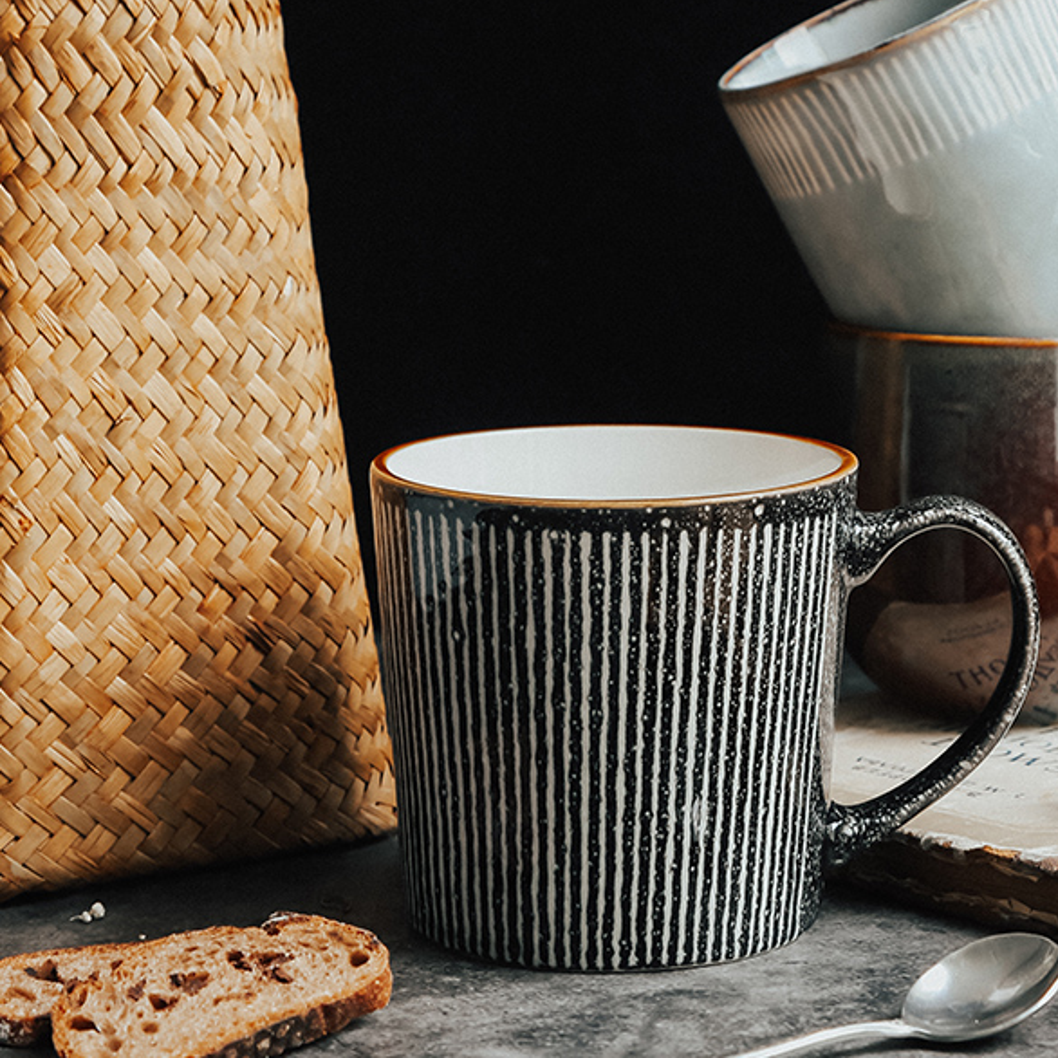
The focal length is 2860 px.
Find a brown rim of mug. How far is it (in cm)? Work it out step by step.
Position in the image: (618, 501)
Endpoints: (372, 472), (856, 468)
Size in the image = sqrt((856 - 372)**2 + (472 - 468)**2) = 484 px
Physical size ~ 9.7 cm
Distance from the camera = focal length * physical size / size in the image = 2860 * 9.7 / 484 = 57.3 cm
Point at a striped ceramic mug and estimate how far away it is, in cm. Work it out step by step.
Position in the image: (638, 686)
Endpoints: (410, 887), (952, 497)
Size in the image = sqrt((952 - 410)**2 + (887 - 497)**2) = 668 px
Physical size ~ 12.9 cm
Distance from the camera = focal length * physical size / size in the image = 2860 * 12.9 / 668 = 55.2 cm
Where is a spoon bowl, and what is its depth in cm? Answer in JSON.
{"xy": [984, 986], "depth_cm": 54.3}
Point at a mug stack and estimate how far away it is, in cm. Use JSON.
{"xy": [1013, 307], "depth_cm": 63.4}
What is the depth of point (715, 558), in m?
0.544
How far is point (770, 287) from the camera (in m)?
0.771
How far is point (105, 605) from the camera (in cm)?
59.6
